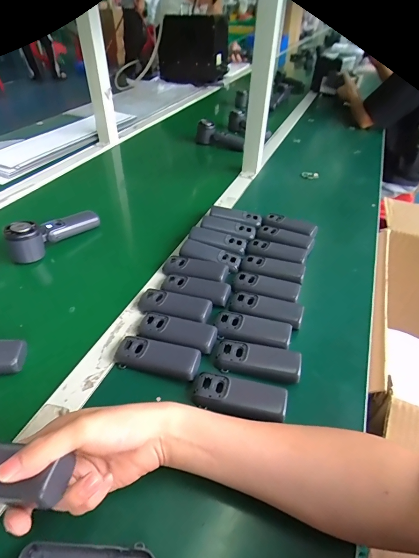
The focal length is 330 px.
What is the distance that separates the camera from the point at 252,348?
412 millimetres

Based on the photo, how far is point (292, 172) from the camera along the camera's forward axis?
3.446ft

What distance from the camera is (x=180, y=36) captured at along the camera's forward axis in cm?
135.6

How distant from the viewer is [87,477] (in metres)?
0.26

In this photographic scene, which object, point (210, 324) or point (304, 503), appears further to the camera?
point (210, 324)

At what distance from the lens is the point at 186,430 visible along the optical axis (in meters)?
0.30

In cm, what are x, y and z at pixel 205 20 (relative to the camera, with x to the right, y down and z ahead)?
(-1.8, -104.0, 131.3)

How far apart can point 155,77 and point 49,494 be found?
164.6 centimetres

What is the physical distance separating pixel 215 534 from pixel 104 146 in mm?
939

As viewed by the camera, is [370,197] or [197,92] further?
[197,92]

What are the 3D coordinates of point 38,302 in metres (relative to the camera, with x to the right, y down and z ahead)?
(-0.309, 0.042, 0.589)

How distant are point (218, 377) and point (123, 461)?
0.14m

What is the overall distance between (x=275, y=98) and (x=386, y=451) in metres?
1.30

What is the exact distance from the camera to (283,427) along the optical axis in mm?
305

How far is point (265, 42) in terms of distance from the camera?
2.071 ft

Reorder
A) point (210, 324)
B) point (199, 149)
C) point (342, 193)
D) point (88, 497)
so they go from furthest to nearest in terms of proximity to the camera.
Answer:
point (199, 149)
point (342, 193)
point (210, 324)
point (88, 497)

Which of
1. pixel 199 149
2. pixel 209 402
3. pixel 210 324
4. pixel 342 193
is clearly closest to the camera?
pixel 209 402

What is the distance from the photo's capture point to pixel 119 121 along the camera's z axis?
3.508ft

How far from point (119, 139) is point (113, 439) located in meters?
0.89

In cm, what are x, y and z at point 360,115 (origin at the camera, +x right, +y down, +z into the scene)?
(48.5, -52.4, 104.6)

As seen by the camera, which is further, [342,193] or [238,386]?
[342,193]

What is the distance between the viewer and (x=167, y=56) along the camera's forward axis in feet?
4.67

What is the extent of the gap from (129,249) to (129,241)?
0.097 ft
